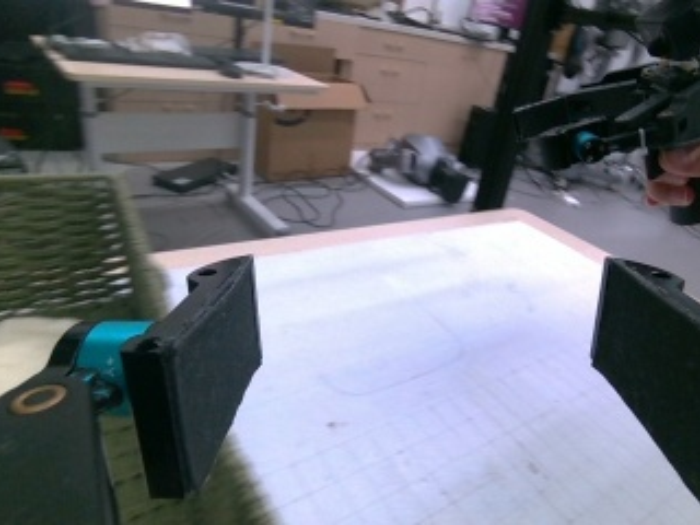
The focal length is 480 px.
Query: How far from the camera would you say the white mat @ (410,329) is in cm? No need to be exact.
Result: 46
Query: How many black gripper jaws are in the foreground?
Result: two
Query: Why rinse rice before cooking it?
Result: Rinsing washes off surface starch, so the grains turn out less sticky.
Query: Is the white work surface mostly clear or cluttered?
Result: mostly clear
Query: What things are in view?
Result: green woven basket, black gripper jaws, white-covered table, desk, cardboard box, cables, drawers, a hand
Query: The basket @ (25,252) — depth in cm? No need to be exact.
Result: 37
